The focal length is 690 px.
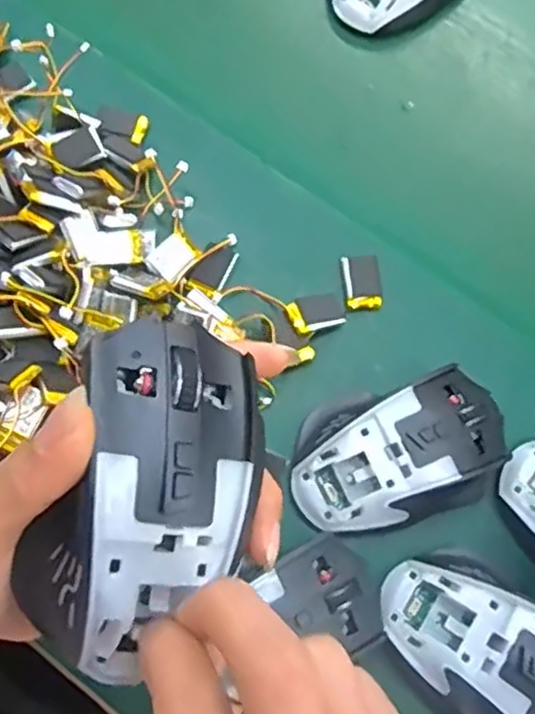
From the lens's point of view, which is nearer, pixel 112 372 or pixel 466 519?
pixel 112 372

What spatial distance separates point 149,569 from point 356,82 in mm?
372

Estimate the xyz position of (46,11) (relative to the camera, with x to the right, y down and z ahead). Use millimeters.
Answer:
(-148, -230, 450)

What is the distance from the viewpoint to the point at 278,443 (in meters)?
0.385

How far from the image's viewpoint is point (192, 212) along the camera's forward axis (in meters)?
0.423

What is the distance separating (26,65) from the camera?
0.434 meters

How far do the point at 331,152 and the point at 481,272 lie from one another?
12.6 centimetres

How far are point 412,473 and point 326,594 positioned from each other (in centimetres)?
7.4

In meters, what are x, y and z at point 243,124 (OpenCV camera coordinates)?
(-0.017, -0.153, 0.455)

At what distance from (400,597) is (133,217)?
25.0cm

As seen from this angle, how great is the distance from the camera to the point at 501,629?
0.340 metres

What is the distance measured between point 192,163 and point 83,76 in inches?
3.59

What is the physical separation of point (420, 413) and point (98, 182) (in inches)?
8.78

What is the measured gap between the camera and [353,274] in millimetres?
411

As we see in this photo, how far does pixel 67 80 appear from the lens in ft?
1.388

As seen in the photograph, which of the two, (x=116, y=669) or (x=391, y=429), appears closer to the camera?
(x=116, y=669)

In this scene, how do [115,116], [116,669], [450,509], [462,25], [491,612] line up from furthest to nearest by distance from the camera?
[462,25] → [115,116] → [450,509] → [491,612] → [116,669]

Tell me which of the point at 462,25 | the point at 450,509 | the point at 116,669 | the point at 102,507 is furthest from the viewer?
the point at 462,25

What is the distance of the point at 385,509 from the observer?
0.359 meters

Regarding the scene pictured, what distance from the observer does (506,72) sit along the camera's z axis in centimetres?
48.2

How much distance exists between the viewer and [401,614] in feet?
1.183

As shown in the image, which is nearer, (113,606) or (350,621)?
(113,606)

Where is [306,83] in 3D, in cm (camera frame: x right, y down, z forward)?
(2.5, -18.3, 46.7)
